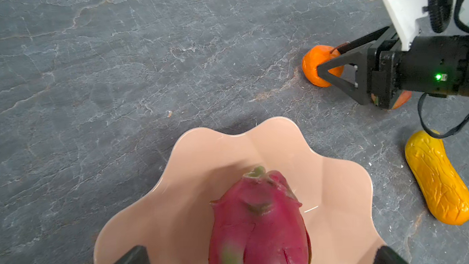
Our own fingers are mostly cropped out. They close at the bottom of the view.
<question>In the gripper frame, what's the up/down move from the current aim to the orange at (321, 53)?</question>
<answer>up 3.6 centimetres</answer>
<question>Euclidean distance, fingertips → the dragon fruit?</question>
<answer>approximately 6.8 centimetres</answer>
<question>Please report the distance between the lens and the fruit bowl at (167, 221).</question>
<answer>approximately 20.2 centimetres</answer>
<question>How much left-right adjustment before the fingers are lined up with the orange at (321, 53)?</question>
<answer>right 9.4 centimetres</answer>
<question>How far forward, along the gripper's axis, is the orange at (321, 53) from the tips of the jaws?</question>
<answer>approximately 27.7 centimetres</answer>
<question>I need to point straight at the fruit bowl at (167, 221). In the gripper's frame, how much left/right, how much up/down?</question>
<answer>left 8.1 centimetres, down 7.0 centimetres</answer>
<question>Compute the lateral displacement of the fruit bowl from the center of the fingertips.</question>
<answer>left 8.1 centimetres</answer>
